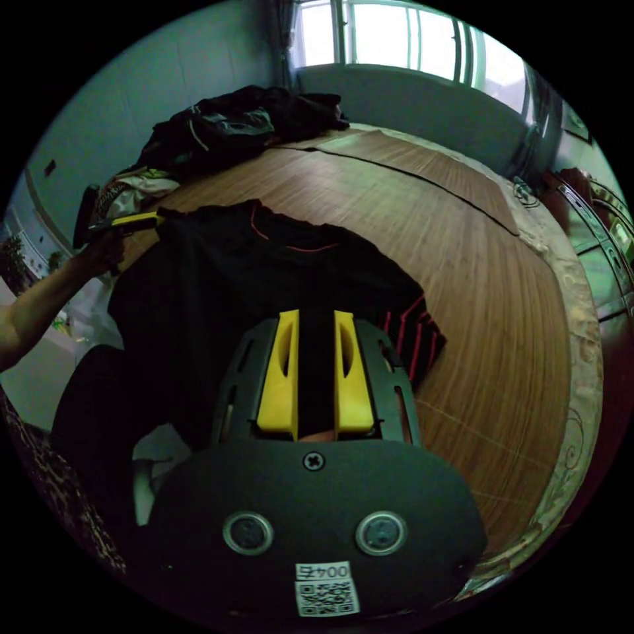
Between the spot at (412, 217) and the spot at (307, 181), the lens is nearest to the spot at (412, 217).
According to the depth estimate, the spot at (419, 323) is 183 mm from the camera.
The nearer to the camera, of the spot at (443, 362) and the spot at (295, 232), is the spot at (443, 362).
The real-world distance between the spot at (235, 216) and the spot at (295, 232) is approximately 136 mm.
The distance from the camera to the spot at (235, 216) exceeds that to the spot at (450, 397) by 134 mm.
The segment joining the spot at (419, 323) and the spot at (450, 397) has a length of 90 mm.
